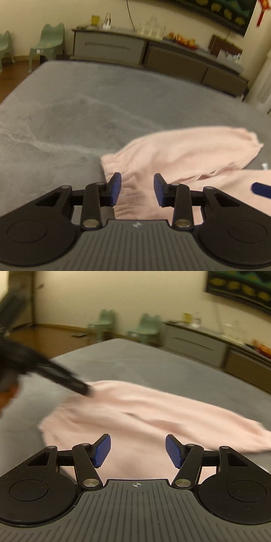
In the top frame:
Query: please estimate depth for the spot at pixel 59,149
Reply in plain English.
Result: The range from the camera to the spot at pixel 59,149 is 7.9 inches.
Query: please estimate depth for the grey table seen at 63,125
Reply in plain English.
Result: The range from the camera to the grey table seen at 63,125 is 9.2 inches.
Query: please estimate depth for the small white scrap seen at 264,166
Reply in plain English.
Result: The range from the camera to the small white scrap seen at 264,166 is 10.6 inches.
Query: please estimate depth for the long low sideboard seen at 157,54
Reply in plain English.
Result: The range from the camera to the long low sideboard seen at 157,54 is 45.4 inches.
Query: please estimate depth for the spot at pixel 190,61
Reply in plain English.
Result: The range from the camera to the spot at pixel 190,61 is 46.1 inches.
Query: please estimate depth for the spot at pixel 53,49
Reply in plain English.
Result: The range from the camera to the spot at pixel 53,49 is 43.6 inches.
